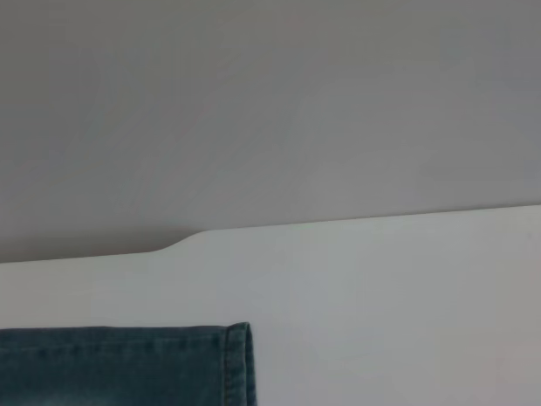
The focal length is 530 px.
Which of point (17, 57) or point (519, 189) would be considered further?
point (519, 189)

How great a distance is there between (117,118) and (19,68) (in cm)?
7.6

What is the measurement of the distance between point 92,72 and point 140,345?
22.9cm

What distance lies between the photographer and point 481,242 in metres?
0.491

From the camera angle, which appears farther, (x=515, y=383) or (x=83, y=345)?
(x=83, y=345)

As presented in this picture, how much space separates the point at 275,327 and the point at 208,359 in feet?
0.199

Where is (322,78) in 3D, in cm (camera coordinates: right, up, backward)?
(3.9, 9.3, -39.4)

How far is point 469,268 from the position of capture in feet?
1.543

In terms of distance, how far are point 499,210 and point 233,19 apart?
322 mm

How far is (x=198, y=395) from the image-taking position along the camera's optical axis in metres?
0.416

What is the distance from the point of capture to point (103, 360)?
1.489ft

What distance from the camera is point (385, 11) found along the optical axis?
350mm

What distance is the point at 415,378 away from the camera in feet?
1.316

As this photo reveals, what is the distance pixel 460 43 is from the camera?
14.57 inches

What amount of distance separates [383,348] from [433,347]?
0.126 ft

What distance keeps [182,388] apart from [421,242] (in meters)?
0.251

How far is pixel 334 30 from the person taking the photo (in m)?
0.362

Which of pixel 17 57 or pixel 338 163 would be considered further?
pixel 338 163

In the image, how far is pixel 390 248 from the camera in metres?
0.500

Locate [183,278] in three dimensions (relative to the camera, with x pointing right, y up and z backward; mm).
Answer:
(-83, -72, -510)

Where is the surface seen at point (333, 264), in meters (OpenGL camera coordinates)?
(0.060, -0.058, -0.496)
